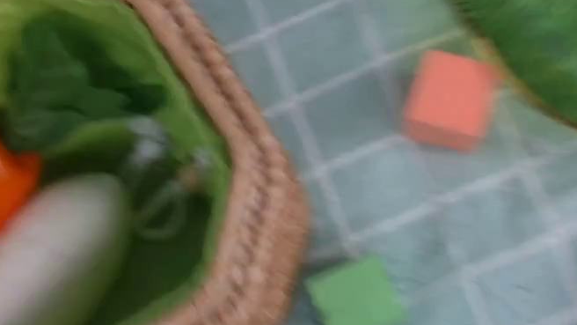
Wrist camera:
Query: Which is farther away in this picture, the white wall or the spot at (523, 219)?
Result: White wall not found
Query: Roughly how far is the spot at (571, 312) from the spot at (297, 166) in the actual scene? Report lengths in millimetres. Just the number.
Result: 165
Query: How far into the scene is the spot at (222, 171), counting from the camera? Report lengths in millimetres. Just the number.
Result: 308
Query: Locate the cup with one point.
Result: Cup not visible
Query: At which pixel can you see a white radish, and how far away, in millimetres?
Result: (6, 295), 357 millimetres
